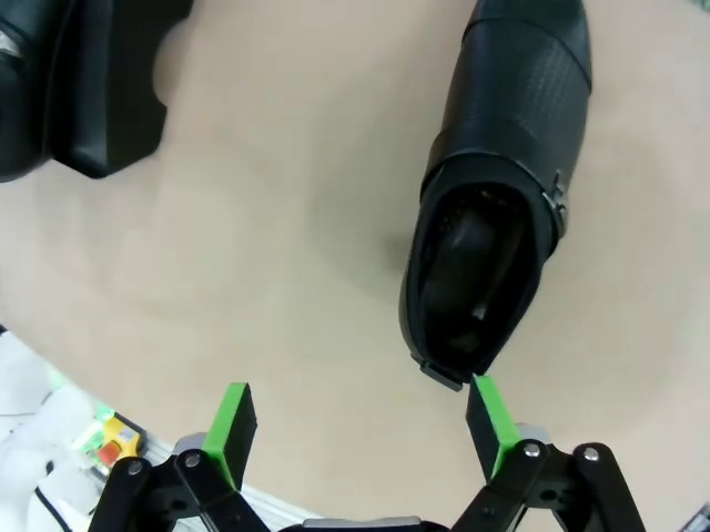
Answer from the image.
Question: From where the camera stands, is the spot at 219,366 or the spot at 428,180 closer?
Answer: The spot at 428,180

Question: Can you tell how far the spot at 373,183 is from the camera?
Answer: 276 millimetres

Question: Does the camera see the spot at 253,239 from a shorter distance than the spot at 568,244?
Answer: No

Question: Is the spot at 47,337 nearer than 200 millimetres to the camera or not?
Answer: No

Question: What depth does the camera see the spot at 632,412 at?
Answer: 277 millimetres

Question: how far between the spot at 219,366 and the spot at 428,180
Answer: 281 millimetres

